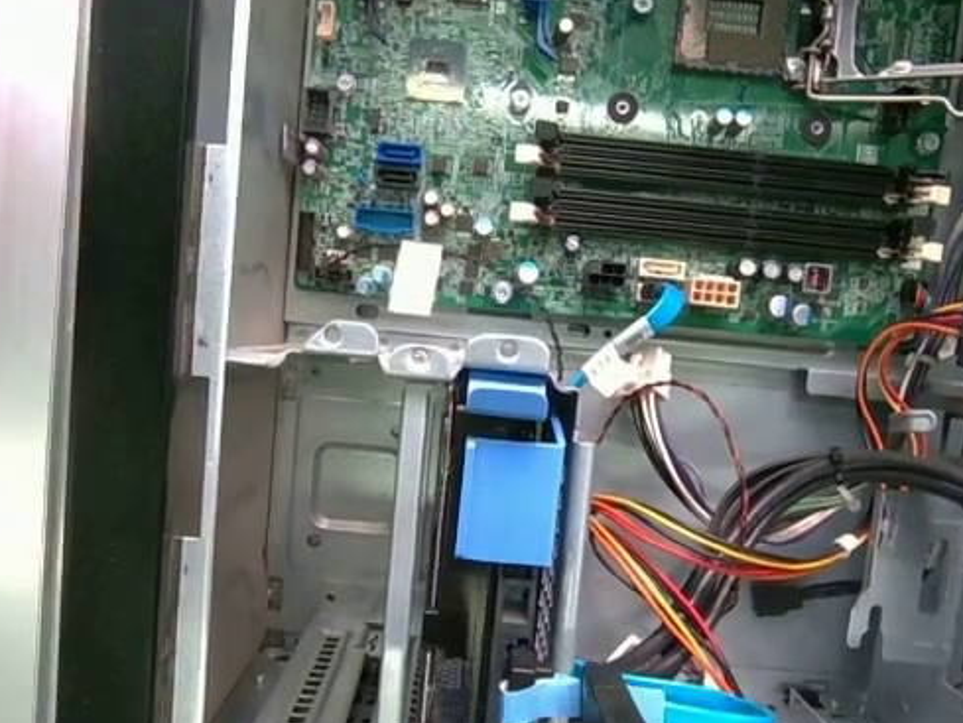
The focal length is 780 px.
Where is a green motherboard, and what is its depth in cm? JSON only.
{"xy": [566, 81], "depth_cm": 29.3}
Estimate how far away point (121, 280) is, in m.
0.143
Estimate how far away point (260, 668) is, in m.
0.271
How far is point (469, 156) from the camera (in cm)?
29.5
